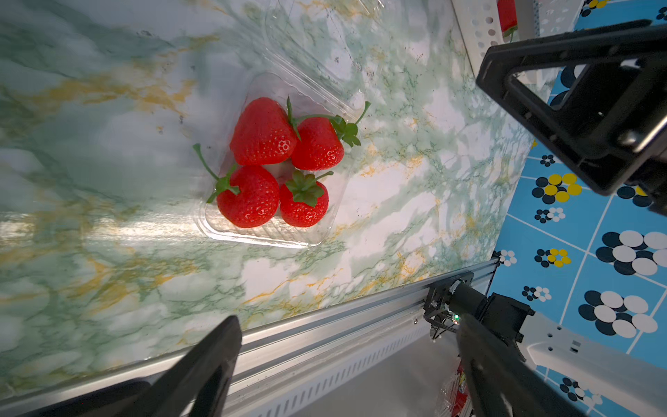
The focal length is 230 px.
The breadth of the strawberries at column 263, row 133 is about 0.042 meters.
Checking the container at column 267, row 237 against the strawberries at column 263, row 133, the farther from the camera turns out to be the container.
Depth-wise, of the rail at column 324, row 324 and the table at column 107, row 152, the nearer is the table.
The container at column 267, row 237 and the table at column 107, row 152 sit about 0.111 meters from each other.
